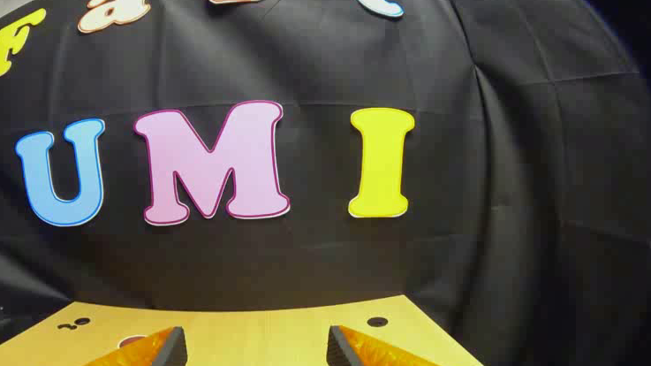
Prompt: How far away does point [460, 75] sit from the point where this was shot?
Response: 77.9 cm

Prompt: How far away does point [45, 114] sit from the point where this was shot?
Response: 47.7 cm

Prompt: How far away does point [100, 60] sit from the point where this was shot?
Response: 51.7 cm

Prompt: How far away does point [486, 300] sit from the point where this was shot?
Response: 68.7 cm

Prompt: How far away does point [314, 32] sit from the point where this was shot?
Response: 66.3 cm

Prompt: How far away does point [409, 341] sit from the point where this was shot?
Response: 54.0 cm

